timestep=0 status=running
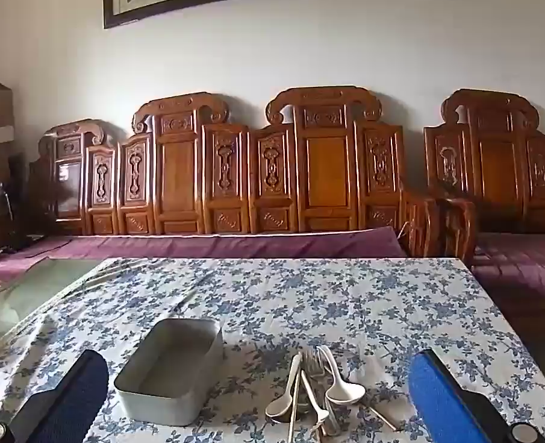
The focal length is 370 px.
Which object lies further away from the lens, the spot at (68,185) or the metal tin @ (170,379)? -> The spot at (68,185).
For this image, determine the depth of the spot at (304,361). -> Roughly 56.9cm.
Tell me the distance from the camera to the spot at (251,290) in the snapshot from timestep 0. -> Roughly 84.7cm.
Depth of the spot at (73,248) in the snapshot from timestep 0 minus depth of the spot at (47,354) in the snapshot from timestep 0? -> Roughly 103.4cm.
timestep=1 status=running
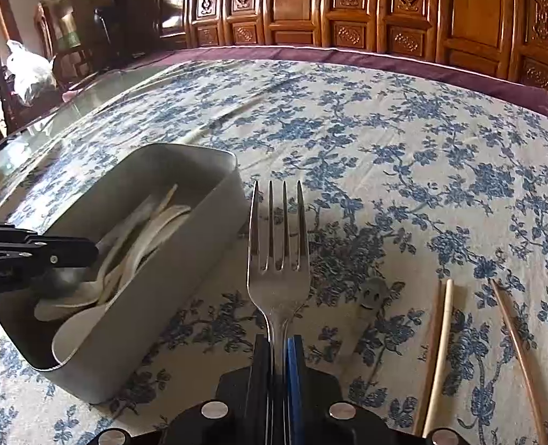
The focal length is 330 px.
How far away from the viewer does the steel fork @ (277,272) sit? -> Roughly 14.3cm.
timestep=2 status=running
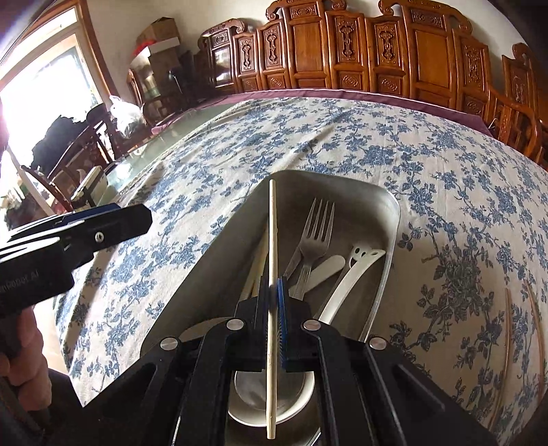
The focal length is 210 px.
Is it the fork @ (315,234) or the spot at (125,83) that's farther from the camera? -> The spot at (125,83).
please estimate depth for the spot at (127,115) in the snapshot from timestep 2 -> Roughly 126.1cm.
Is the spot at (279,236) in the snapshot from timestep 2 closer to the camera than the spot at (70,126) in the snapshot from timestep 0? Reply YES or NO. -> YES.
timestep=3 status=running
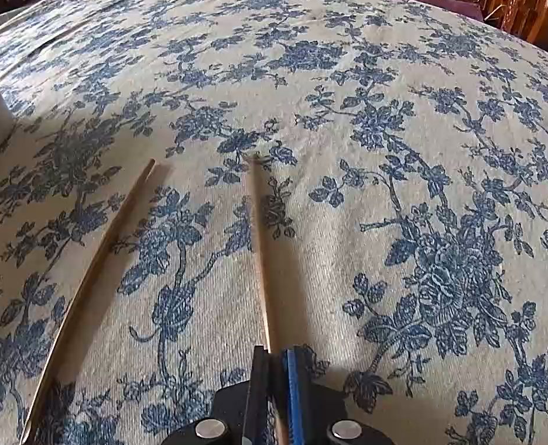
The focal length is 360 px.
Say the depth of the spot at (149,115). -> Roughly 22.2cm.
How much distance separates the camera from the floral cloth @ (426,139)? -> Roughly 20.7cm.
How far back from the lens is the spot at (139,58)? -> Roughly 28.5cm.
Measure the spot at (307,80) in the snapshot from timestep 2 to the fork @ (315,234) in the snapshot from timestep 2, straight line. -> Roughly 121.5cm.
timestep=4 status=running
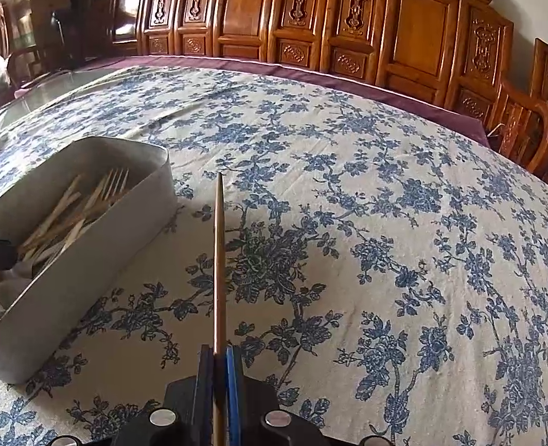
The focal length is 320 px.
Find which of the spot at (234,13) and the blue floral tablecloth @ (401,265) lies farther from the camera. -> The spot at (234,13).
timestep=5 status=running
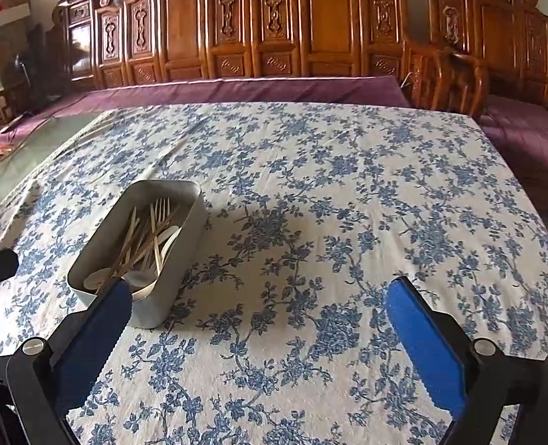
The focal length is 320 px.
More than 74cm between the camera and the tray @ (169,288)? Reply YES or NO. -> NO.
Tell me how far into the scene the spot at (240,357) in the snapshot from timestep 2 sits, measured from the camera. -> Roughly 6.6cm.
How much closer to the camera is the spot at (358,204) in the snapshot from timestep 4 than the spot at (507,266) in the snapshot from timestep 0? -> 75.2cm.
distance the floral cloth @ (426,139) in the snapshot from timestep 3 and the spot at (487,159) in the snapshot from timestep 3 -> Roughly 4.3cm.
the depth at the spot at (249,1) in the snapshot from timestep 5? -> Roughly 115.2cm.
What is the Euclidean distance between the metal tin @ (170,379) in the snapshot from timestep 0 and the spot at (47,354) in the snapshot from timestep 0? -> Roughly 28.6cm.
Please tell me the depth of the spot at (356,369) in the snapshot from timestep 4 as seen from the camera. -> Roughly 17.0cm.
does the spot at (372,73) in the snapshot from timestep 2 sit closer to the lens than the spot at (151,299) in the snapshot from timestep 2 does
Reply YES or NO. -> NO.
